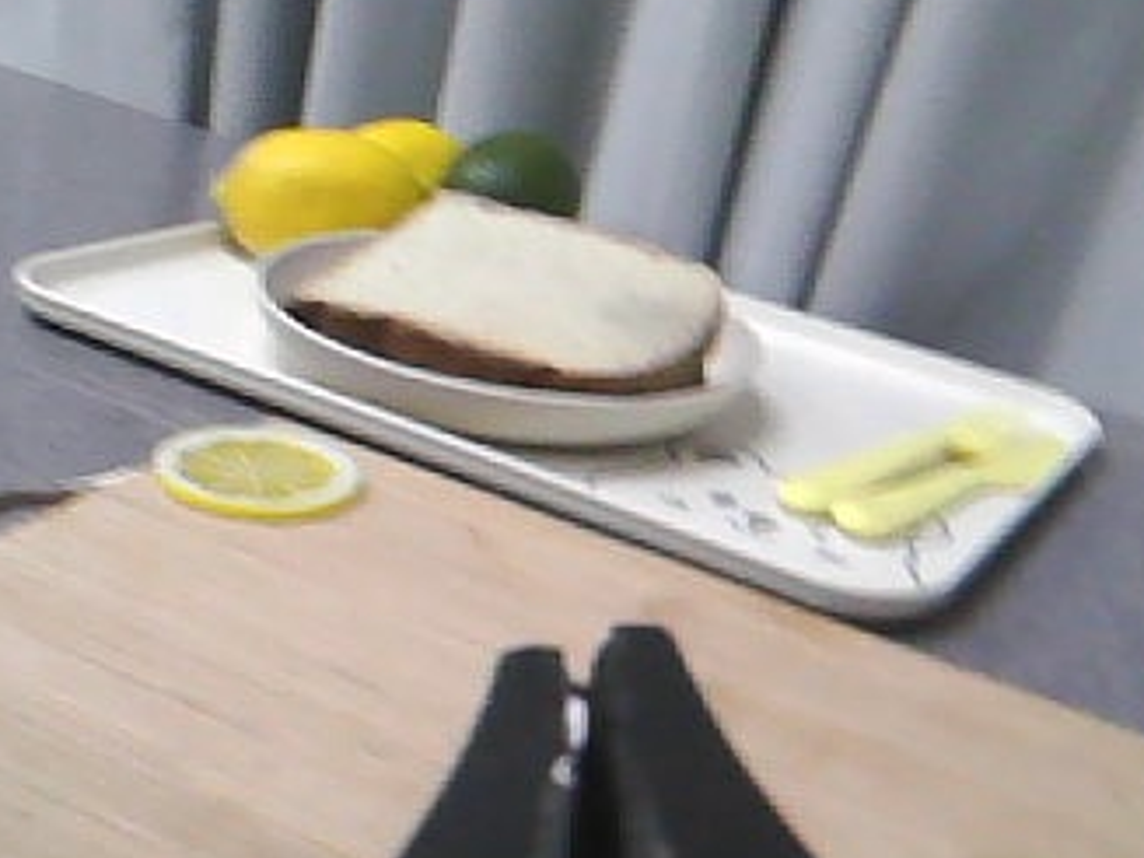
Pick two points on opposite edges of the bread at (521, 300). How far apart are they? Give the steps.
Actual size ~ 13.8 cm
Endpoints: (350, 256), (709, 349)
Apparent size = sqrt((709 - 350)**2 + (349 - 256)**2) = 371 px
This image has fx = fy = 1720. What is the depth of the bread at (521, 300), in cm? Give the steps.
Depth = focal length * actual size / apparent size = 1720 * 13.8 / 371 = 64.0 cm
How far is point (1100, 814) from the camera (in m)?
0.400
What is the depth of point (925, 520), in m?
0.587
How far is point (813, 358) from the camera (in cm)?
74.7
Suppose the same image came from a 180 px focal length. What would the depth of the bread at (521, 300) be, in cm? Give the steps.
Depth = focal length * actual size / apparent size = 180 * 13.8 / 371 = 6.7 cm
